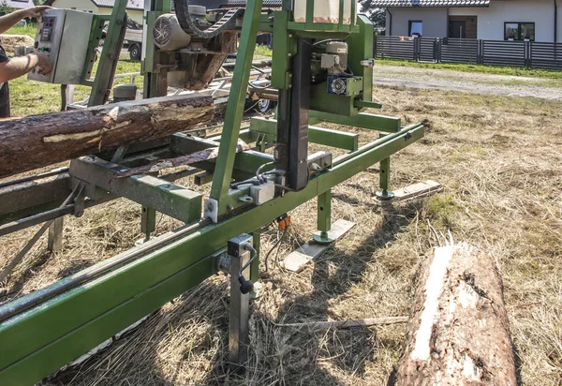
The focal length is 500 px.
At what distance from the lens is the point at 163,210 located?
2.70m

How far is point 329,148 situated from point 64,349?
17.3 feet

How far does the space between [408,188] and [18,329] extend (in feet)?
13.6

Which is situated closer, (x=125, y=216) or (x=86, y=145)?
(x=86, y=145)

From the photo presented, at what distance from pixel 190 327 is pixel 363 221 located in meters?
2.15

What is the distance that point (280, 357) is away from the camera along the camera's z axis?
2826mm

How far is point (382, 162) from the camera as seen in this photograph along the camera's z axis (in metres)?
5.00

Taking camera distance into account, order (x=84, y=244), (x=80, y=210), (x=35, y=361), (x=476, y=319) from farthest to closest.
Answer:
(x=84, y=244)
(x=80, y=210)
(x=476, y=319)
(x=35, y=361)

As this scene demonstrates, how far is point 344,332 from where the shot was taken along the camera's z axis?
3078 millimetres

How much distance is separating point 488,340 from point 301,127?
1504 millimetres

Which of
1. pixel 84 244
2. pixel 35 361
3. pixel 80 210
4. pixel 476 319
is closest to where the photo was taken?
pixel 35 361

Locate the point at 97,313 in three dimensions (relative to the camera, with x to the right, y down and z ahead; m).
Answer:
(-0.73, 0.48, 2.01)

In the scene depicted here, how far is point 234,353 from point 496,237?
2.62 meters

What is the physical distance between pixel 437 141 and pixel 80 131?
5.53m

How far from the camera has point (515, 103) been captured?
999 centimetres

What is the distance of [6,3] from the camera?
37156 mm

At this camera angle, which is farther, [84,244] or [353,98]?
[84,244]

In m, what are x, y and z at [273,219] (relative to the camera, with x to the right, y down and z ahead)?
(-0.04, 0.16, 3.02)

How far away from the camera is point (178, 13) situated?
2971 millimetres

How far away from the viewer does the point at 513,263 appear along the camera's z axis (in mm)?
3840

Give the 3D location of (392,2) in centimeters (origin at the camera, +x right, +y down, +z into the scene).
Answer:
(530, -903, 2378)

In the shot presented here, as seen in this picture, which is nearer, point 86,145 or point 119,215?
point 86,145

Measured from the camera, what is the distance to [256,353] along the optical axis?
2.84 m
